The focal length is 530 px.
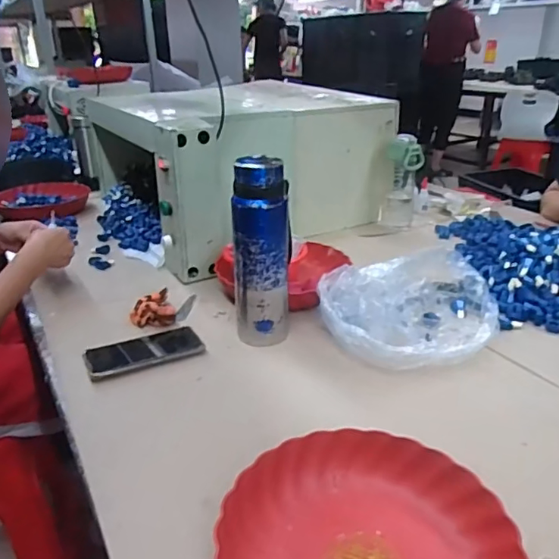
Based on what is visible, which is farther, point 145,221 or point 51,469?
point 145,221

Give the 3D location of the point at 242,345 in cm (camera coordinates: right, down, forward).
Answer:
(-5.5, 9.9, 78.7)

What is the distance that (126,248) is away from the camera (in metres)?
1.156

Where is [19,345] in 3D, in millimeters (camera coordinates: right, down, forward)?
(-522, 131, 1056)

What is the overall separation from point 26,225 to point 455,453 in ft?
2.870

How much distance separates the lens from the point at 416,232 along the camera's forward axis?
4.068ft

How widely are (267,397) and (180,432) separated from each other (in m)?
0.123

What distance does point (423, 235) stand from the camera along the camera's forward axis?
122.6cm

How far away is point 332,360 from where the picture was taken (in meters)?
0.753

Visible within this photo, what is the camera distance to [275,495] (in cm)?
51.8

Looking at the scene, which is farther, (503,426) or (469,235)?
(469,235)

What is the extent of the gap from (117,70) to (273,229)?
158.5 centimetres

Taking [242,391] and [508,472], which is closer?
[508,472]

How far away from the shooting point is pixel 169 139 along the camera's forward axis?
2.911 feet

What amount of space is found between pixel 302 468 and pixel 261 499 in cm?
5.4

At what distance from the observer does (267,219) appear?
71.7 centimetres

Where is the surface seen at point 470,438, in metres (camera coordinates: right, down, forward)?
(0.225, 0.188, 0.619)

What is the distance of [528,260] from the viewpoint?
0.917 meters

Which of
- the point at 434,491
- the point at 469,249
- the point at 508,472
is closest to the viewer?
the point at 434,491

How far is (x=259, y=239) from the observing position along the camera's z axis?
0.726m

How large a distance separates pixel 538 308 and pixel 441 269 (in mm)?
171

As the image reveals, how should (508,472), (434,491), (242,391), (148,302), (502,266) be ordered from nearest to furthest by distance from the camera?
(434,491)
(508,472)
(242,391)
(148,302)
(502,266)

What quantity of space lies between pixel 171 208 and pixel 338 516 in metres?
0.624
